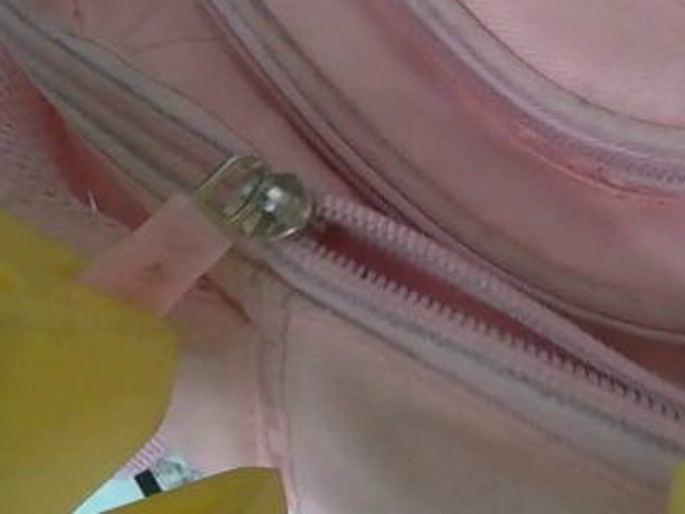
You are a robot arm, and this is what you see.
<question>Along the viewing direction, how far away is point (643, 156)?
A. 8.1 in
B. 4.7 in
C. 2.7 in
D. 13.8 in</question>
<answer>B</answer>
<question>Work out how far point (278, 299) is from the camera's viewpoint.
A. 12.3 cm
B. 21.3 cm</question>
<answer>A</answer>
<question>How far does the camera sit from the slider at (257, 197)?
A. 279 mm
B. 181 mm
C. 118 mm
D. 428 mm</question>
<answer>C</answer>
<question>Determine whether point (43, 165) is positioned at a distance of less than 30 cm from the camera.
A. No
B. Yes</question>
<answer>B</answer>
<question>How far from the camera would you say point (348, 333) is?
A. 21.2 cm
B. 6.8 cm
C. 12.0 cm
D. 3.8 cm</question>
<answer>C</answer>
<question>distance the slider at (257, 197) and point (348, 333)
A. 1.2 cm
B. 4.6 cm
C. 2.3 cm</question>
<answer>C</answer>
